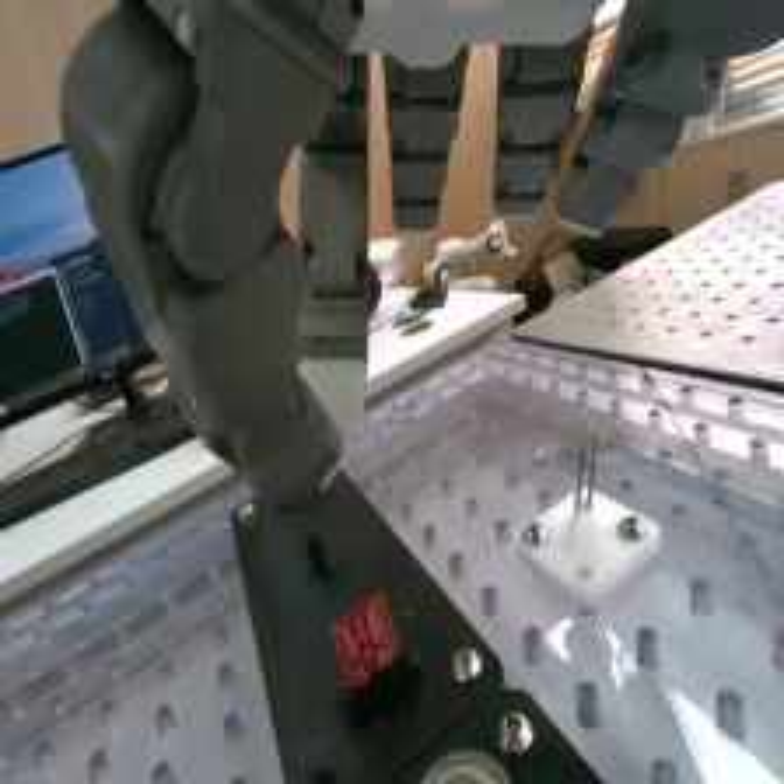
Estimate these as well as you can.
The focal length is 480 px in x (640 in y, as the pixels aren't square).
Question: What's the distance to the small red board from the camera position? [cm]
Answer: Depth: 16cm.

Question: What would you say the width of the small red board is? [cm]
Answer: Probably around 2cm.

